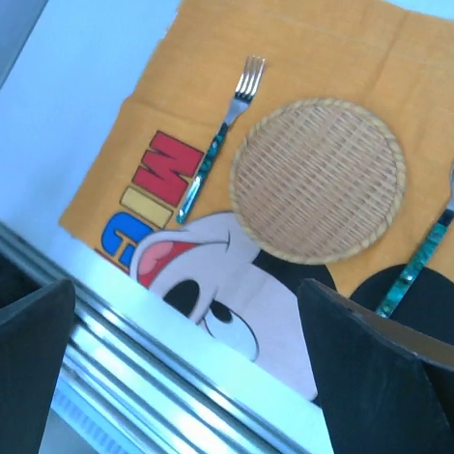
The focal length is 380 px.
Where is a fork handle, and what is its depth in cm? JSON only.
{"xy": [200, 178], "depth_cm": 46.0}
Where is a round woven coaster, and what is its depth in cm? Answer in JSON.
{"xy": [318, 174], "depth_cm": 41.5}
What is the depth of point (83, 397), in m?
0.476
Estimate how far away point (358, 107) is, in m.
0.393
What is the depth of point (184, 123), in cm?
48.3
